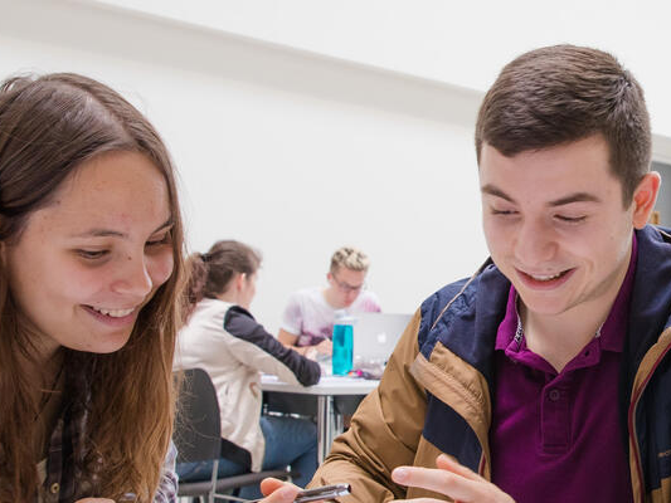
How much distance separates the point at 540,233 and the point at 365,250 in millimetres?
4592

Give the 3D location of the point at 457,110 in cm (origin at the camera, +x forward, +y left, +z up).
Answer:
(624, -84, 98)

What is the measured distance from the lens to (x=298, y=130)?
5.43 m

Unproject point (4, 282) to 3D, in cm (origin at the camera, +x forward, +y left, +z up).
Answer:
(125, 42, -4)

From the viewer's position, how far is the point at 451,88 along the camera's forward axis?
20.0ft

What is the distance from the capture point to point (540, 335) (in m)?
1.40

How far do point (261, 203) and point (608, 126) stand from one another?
4.11 meters

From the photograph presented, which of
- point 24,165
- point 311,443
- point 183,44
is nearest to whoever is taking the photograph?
point 24,165

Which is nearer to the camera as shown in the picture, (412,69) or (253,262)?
(253,262)

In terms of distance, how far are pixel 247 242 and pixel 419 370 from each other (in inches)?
153

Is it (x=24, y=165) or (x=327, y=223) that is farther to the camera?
(x=327, y=223)

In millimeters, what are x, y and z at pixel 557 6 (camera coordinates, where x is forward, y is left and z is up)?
(6505, -1613, 1789)

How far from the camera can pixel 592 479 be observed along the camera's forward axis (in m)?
1.28

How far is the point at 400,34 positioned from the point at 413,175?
0.94 m

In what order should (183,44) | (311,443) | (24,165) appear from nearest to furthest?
(24,165) < (311,443) < (183,44)

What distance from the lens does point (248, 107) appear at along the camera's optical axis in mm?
5209

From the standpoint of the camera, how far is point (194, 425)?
10.7ft

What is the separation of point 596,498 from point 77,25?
13.1 ft

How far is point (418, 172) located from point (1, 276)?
196 inches

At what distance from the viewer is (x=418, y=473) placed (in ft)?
3.75

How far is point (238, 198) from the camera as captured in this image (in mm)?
5173

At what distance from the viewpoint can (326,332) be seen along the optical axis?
212 inches

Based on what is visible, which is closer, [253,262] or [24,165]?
[24,165]
